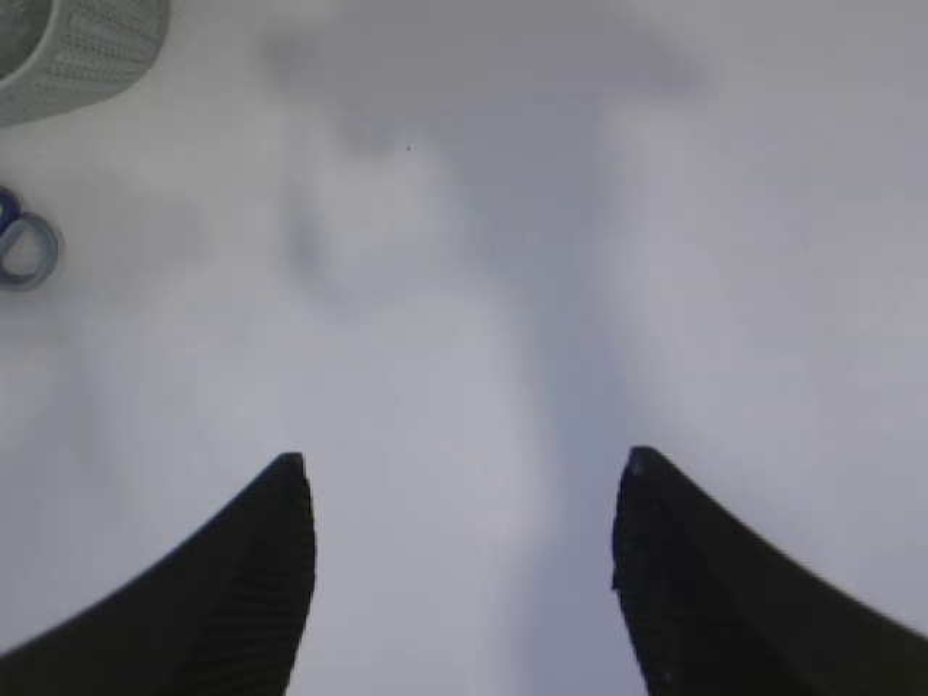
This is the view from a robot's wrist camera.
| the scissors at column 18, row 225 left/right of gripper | left |
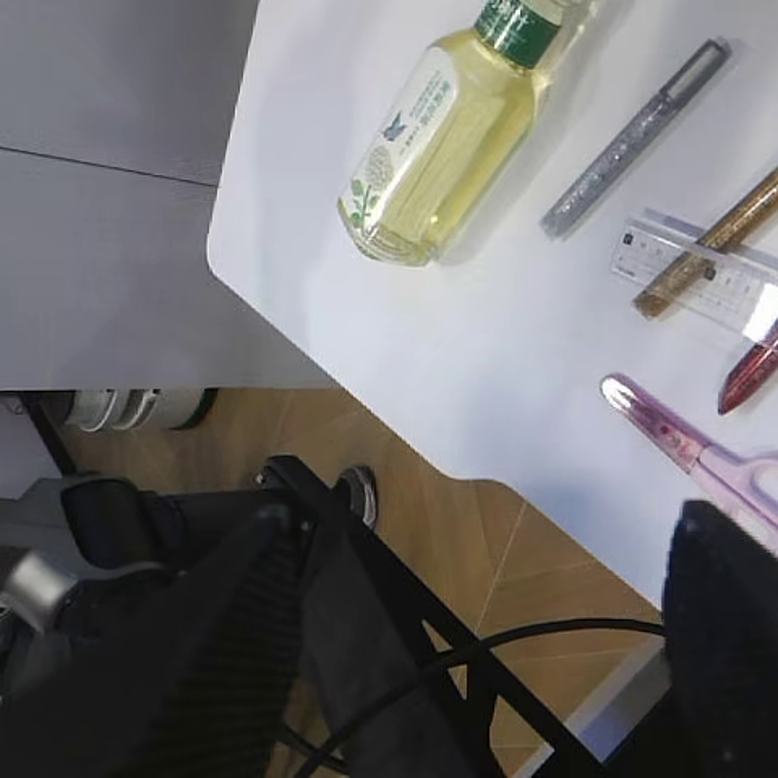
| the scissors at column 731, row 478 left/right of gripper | right |
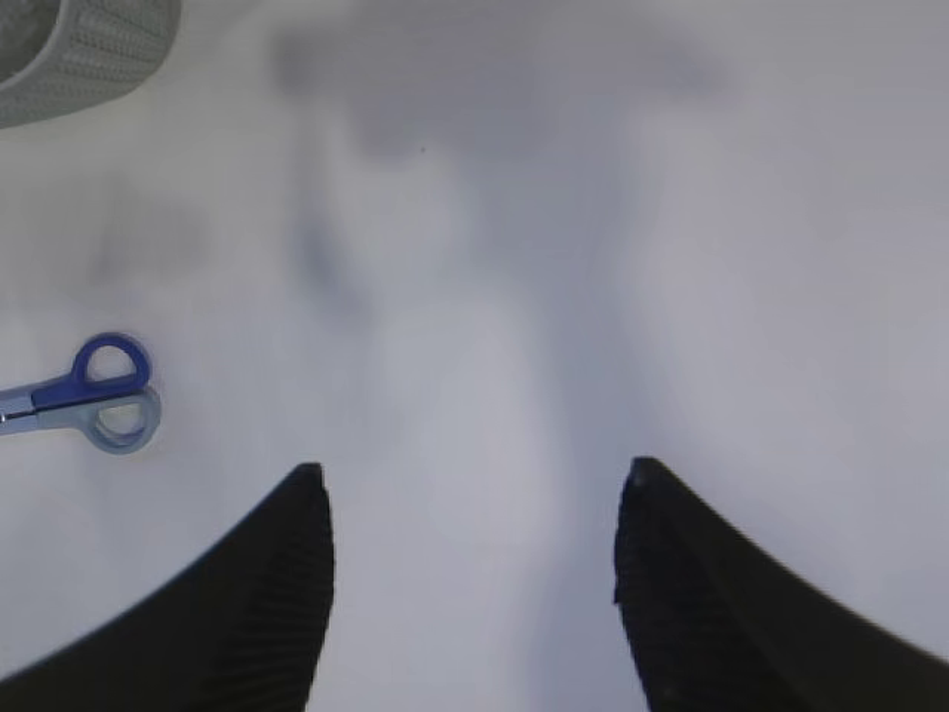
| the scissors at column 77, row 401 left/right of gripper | left |
